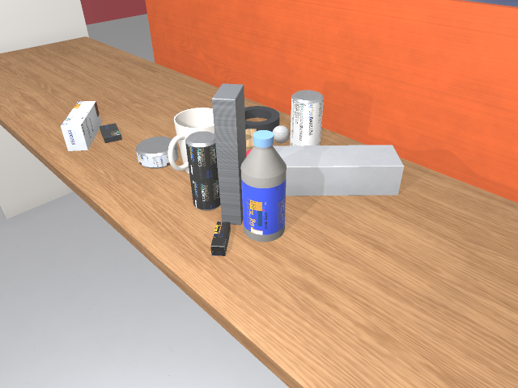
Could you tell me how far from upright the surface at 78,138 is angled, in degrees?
0
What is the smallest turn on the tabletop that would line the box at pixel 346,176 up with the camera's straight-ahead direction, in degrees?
89
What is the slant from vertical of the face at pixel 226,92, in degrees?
90
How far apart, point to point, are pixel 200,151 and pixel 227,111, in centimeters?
10.5
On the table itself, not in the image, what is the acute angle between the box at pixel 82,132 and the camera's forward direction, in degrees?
4
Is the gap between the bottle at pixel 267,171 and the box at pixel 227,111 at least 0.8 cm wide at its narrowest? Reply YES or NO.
NO.
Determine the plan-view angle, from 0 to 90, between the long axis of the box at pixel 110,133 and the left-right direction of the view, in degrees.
64
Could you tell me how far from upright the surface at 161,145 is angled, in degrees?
90
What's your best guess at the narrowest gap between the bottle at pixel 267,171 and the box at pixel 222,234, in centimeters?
2.2
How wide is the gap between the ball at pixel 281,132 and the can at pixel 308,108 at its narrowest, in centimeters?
0.6
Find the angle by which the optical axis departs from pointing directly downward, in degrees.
55
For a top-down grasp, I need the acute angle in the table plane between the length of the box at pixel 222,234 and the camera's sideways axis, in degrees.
85
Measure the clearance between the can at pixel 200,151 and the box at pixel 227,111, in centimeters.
1.3
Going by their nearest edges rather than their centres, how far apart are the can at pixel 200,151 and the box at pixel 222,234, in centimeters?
5.6
